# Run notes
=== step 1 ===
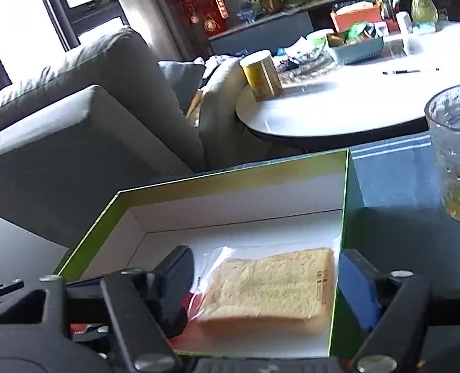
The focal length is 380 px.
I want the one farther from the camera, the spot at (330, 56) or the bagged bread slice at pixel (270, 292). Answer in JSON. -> {"value": "spot at (330, 56)"}
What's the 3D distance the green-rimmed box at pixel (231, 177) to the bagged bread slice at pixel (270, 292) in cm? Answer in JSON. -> {"value_cm": 14}
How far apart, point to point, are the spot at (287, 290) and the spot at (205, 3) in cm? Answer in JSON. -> {"value_cm": 233}
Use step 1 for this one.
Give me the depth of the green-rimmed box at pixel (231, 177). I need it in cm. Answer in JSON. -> {"value_cm": 37}
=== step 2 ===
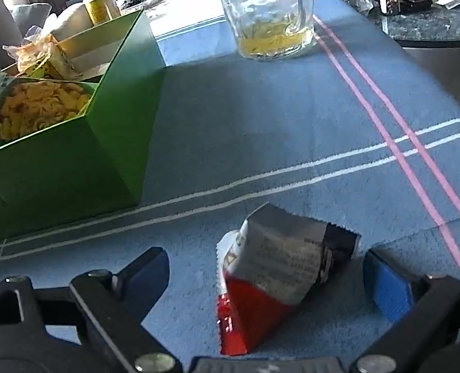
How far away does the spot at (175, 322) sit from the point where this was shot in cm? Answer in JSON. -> {"value_cm": 16}
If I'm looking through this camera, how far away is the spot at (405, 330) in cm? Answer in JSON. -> {"value_cm": 7}
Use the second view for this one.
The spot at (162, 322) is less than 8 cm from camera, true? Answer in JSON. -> {"value": false}
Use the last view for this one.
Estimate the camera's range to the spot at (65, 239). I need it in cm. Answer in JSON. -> {"value_cm": 22}
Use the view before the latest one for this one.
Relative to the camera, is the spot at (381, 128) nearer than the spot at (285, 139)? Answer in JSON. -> {"value": true}
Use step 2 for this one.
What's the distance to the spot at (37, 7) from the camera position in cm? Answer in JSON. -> {"value_cm": 77}
